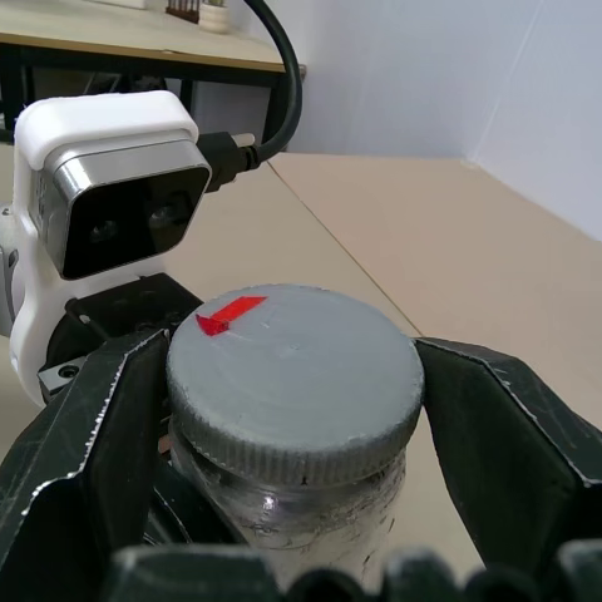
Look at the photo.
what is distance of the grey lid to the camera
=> around 0.087 m
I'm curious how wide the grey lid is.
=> around 0.046 m
